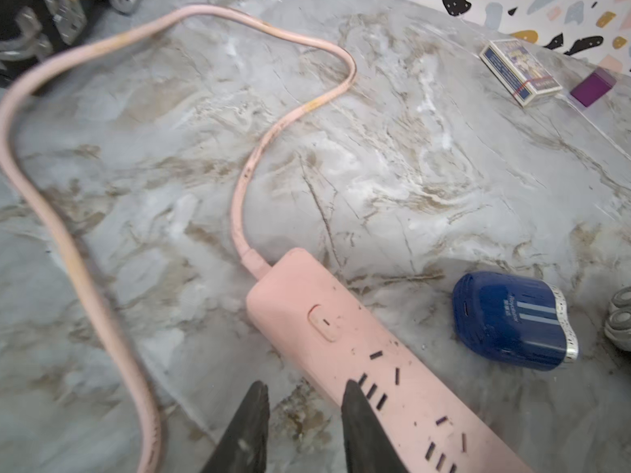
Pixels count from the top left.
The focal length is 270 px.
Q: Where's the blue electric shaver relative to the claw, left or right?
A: I'd say right.
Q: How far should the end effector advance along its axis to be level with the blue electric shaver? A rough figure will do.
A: About 62 millimeters, forward only.
